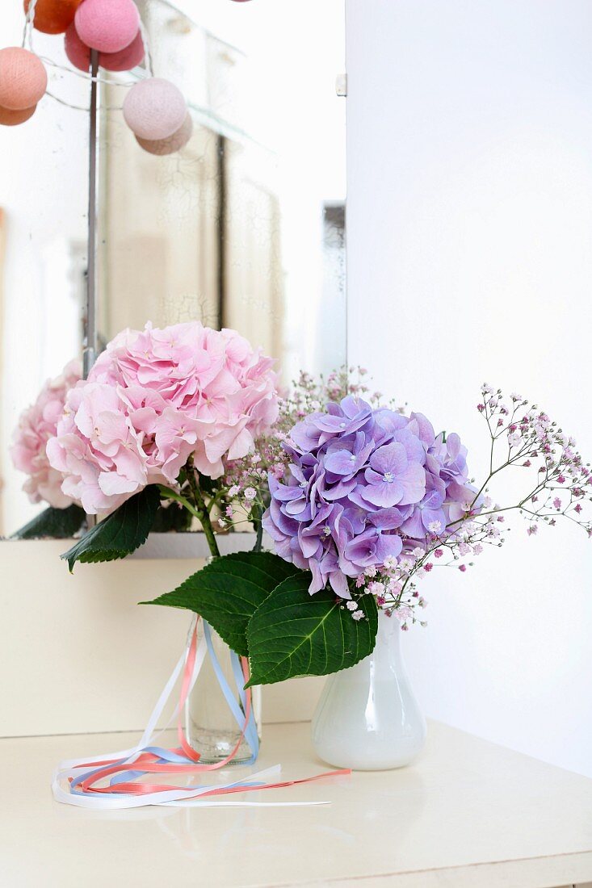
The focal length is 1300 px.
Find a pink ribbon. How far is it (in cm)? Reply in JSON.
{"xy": [165, 766], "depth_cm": 108.3}
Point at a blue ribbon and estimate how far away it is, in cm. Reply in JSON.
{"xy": [178, 756], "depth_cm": 110.1}
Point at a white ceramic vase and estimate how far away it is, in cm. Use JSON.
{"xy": [371, 710], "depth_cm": 108.1}
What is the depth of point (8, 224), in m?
1.28
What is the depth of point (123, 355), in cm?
107.3
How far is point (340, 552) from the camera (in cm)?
102.4
